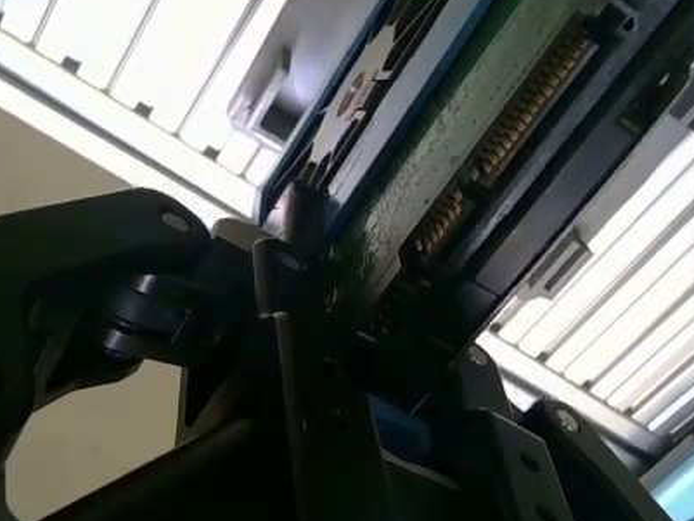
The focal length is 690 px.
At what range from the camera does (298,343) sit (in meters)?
0.10

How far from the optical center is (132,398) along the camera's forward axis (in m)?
0.46

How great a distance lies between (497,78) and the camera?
11.5 centimetres

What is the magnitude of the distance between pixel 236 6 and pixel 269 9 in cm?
1.6

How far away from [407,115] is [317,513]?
0.09 metres

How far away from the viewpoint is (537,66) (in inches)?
4.15

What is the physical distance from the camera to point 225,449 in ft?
0.27

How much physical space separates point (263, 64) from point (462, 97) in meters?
0.23

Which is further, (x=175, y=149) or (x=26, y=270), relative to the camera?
(x=175, y=149)

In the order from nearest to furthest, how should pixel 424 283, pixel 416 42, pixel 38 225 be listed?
pixel 38 225 < pixel 424 283 < pixel 416 42

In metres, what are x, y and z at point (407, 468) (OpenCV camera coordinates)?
(0.008, 0.029, 0.094)

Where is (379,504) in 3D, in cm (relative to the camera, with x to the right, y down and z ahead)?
(0.4, 2.7, 7.6)

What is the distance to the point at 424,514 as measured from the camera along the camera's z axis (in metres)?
0.09

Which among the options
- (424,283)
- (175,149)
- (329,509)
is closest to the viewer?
(329,509)

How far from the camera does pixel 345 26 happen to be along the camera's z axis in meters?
0.32

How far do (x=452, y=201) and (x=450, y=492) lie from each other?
0.05m

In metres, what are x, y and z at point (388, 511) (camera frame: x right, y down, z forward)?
(0.005, 0.028, 0.076)

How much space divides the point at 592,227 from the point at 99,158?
0.27 metres

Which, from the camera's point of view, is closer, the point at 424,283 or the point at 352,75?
the point at 424,283

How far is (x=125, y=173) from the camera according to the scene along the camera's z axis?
0.36m

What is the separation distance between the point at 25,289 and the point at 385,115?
8.8 centimetres

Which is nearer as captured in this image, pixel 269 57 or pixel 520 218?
pixel 520 218

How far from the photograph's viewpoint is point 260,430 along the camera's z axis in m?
0.09
